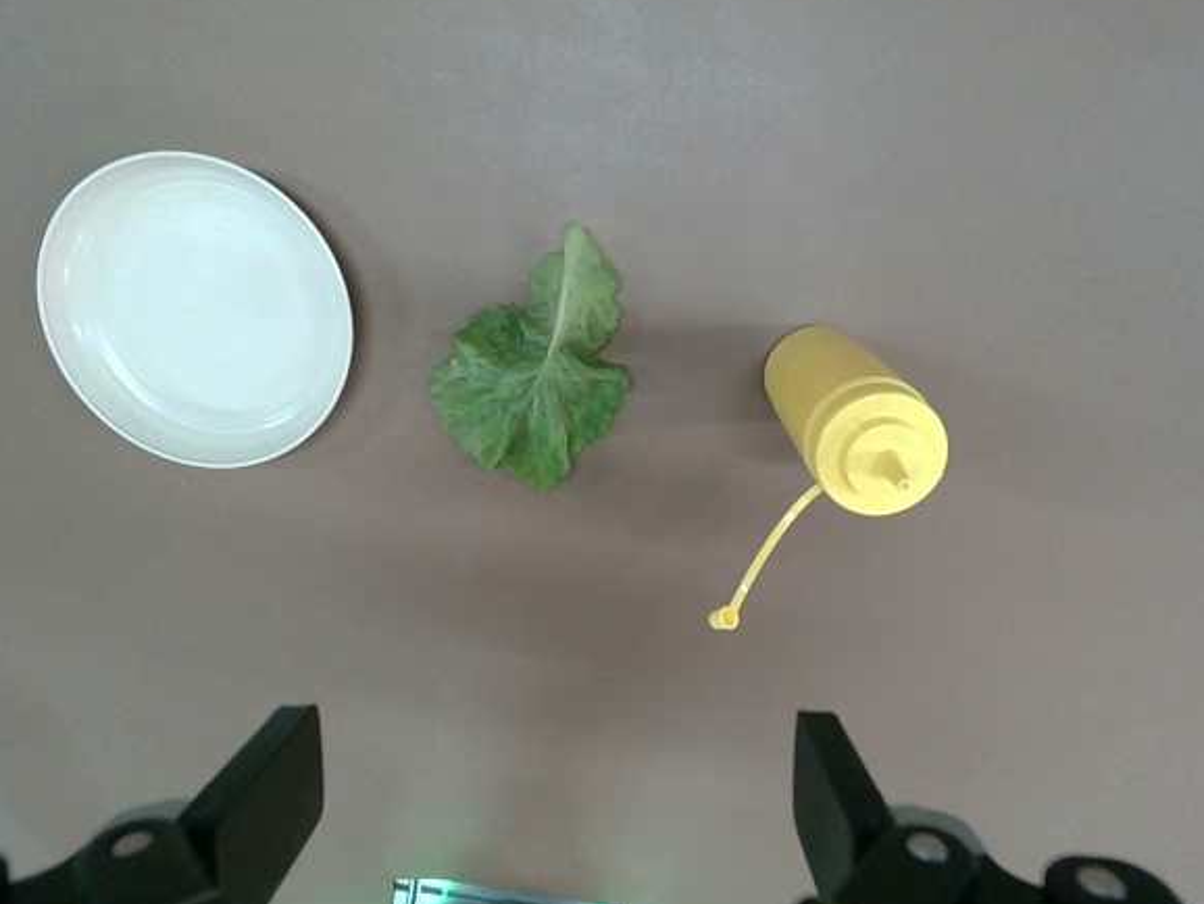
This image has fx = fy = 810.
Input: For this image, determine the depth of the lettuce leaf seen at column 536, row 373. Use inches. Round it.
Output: 20 inches
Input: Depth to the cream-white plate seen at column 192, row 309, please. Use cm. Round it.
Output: 52 centimetres
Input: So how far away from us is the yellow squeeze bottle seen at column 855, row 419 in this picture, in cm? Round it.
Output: 37 centimetres
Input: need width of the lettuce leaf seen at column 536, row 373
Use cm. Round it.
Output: 15 centimetres
